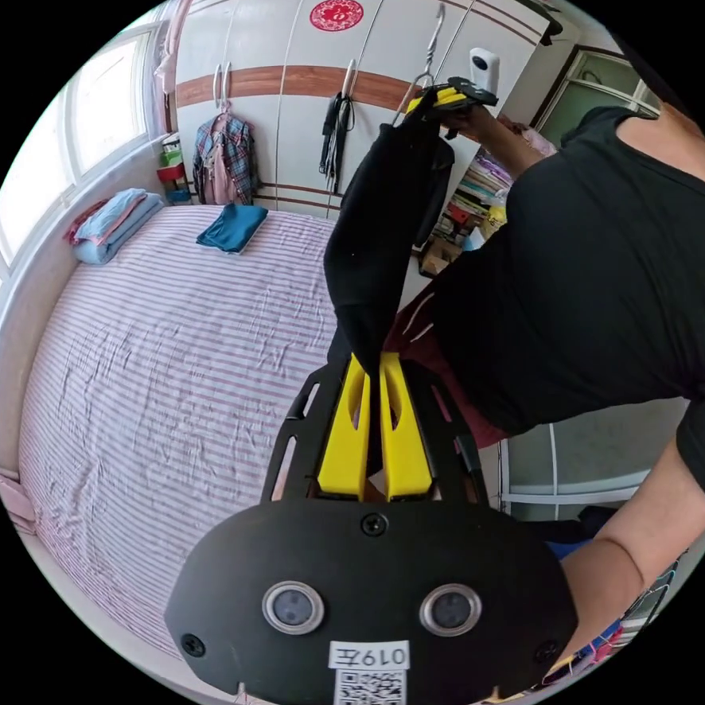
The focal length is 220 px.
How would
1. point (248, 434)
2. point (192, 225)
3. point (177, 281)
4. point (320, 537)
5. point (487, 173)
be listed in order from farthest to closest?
1. point (487, 173)
2. point (192, 225)
3. point (177, 281)
4. point (248, 434)
5. point (320, 537)

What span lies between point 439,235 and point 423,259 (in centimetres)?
44.1

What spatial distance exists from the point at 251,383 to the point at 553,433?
66.53 inches

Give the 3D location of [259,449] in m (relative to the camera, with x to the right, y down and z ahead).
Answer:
(-0.356, 0.364, 0.770)

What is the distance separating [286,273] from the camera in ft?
3.68

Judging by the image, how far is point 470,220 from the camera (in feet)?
6.68

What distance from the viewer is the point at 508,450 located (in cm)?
135.1

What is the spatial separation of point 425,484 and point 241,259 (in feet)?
4.44

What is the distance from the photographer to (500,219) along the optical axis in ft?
5.16

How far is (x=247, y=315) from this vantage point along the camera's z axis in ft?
3.22

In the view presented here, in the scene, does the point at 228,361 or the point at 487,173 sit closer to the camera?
the point at 228,361

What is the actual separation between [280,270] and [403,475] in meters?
1.23

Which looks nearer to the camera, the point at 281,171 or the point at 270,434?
the point at 270,434

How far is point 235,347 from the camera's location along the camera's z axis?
35.81 inches

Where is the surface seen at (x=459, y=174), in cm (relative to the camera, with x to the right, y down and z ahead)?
(88.5, -151.9, 141.0)

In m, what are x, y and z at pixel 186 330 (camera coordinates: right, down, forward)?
(-0.781, -0.101, 0.891)

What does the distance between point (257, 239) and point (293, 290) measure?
0.47 meters

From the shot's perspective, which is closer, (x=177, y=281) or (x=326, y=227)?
(x=177, y=281)

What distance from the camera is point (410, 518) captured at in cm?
4.7

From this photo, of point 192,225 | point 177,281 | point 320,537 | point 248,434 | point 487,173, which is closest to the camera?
point 320,537

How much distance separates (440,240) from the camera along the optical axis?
228.7cm

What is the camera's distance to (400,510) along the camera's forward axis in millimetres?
49

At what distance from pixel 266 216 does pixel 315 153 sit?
0.84m
